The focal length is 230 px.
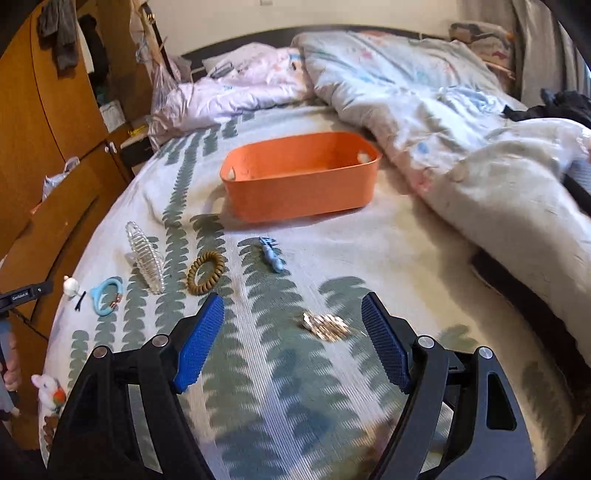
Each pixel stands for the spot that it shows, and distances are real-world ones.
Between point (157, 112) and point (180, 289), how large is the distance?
905 millimetres

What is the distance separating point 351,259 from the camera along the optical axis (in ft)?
0.78

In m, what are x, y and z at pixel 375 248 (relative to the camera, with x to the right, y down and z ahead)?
(0.092, 0.013, 0.242)

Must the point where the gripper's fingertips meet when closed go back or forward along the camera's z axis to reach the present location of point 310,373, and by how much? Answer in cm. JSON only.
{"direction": "forward", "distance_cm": 2.4}

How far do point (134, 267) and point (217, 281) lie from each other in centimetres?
17.5

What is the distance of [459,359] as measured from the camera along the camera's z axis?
61mm

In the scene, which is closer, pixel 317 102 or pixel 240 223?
pixel 240 223

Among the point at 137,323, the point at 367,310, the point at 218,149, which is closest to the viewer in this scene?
the point at 367,310

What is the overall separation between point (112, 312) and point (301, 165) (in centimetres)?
38.4

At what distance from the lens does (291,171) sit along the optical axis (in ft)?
1.26

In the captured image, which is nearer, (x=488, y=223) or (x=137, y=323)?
(x=488, y=223)

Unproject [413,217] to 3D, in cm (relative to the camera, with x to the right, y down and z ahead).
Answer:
(15.4, -2.5, 26.3)

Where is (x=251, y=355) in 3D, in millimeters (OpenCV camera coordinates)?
(-33, 98, 168)

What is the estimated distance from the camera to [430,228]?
246mm

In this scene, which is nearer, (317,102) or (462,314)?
(462,314)

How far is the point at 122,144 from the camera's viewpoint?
3.884 feet

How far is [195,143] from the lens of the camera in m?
0.65

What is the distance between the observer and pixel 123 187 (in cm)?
133.1

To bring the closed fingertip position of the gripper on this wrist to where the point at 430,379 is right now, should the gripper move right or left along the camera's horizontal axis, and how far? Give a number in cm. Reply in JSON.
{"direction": "right", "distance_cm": 4.2}

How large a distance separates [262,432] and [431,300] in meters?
0.19

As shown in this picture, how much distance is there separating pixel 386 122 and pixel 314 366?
0.39m

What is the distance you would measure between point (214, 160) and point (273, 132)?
183 mm

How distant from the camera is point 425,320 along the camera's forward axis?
17.1cm

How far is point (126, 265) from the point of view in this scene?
0.30 metres

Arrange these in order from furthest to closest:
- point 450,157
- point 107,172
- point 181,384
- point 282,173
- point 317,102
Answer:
point 107,172, point 317,102, point 282,173, point 450,157, point 181,384

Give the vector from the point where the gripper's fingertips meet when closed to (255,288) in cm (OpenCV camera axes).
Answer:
(-3.7, 1.4, 9.1)

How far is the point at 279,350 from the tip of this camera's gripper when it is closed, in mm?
70
